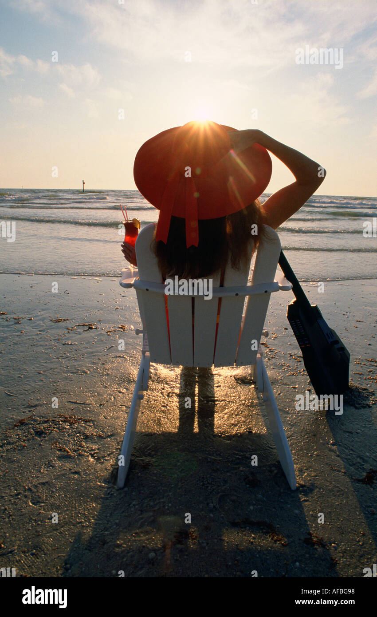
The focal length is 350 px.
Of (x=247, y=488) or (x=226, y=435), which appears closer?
(x=247, y=488)

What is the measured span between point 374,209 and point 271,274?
84.0ft

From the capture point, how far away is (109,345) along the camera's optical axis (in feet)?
11.4

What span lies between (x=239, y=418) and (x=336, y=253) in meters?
7.33

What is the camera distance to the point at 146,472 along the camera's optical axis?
6.66ft

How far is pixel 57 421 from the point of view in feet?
7.84

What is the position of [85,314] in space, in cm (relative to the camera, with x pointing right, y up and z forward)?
(-124, -7, 422)

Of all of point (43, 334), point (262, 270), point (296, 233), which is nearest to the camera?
point (262, 270)

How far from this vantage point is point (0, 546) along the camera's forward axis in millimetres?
1585

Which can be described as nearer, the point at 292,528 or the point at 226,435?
the point at 292,528

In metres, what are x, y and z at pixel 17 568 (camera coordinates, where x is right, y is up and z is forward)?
(-0.74, -1.12, 1.51)

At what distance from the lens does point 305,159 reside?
1.93 meters

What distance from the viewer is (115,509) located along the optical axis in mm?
1782

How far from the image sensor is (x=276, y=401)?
270 cm

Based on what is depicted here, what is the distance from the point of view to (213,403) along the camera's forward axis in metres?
2.67

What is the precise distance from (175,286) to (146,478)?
1.11 metres

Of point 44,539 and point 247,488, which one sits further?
point 247,488

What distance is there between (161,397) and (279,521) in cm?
125

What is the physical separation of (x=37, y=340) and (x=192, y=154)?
2.69 metres

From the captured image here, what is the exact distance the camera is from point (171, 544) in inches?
63.6

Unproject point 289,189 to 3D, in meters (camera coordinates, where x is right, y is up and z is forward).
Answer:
(0.61, 0.72, 2.11)

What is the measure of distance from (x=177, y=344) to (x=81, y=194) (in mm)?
35002
